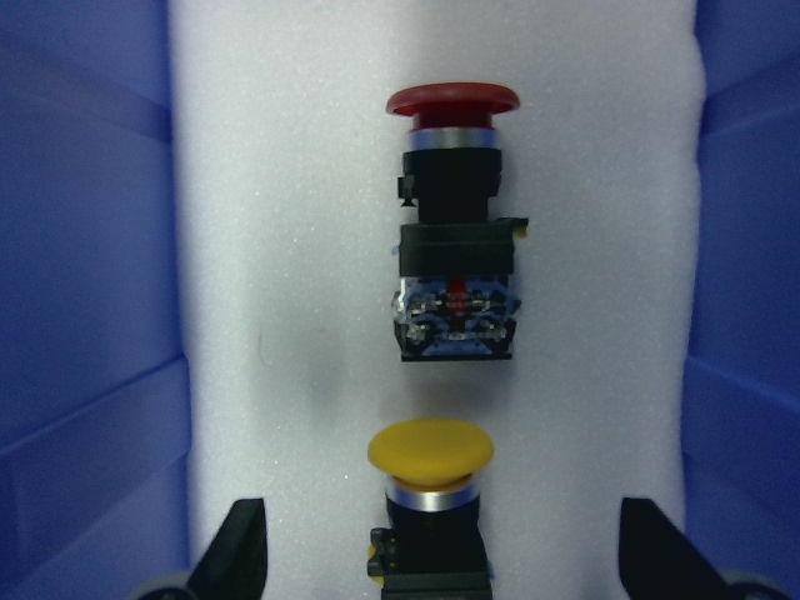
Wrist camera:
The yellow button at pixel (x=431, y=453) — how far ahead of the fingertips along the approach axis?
1.4 centimeters
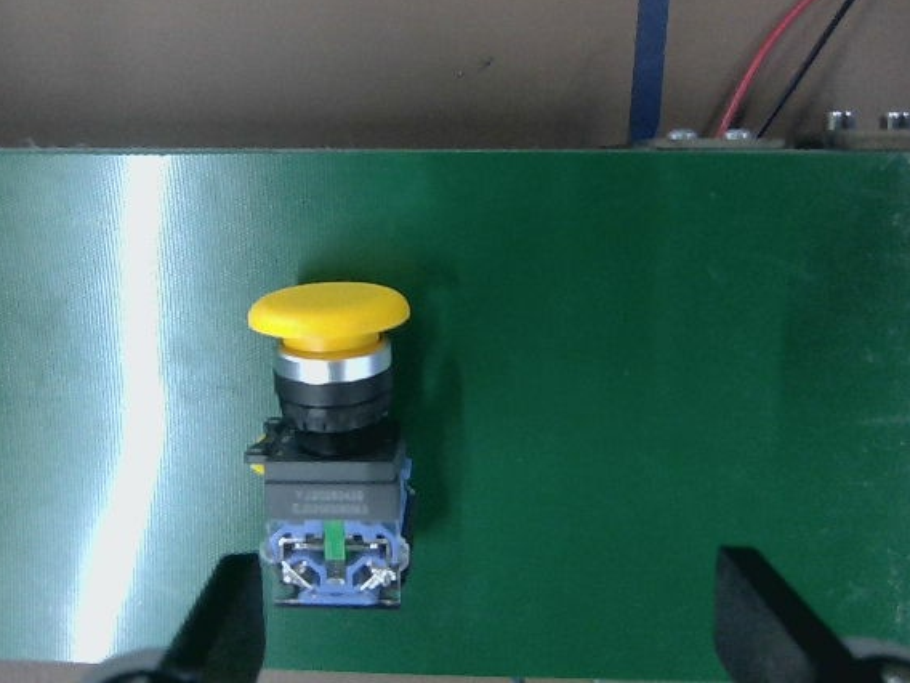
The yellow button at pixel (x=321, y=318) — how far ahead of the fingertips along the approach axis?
1.3 centimeters
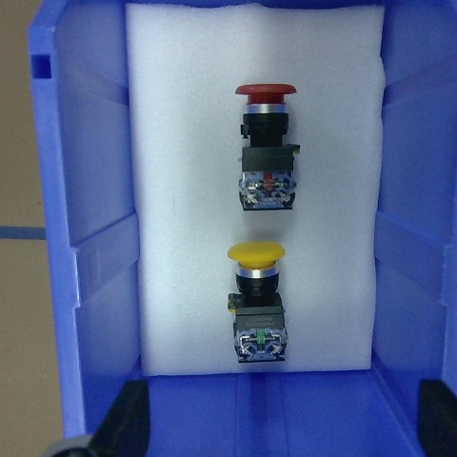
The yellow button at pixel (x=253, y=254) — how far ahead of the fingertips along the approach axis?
12.8 centimeters
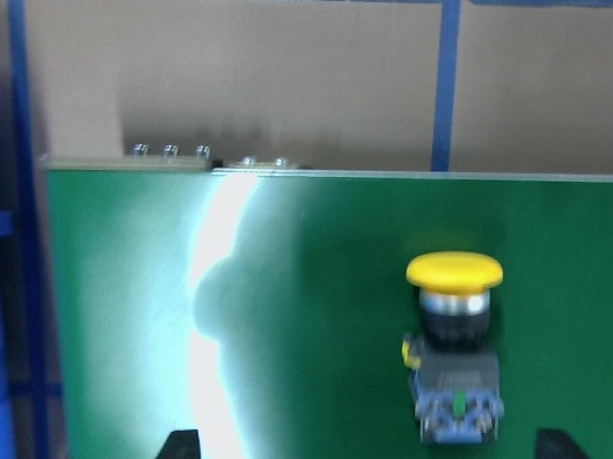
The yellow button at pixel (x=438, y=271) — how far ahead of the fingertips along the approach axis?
8.4 centimeters
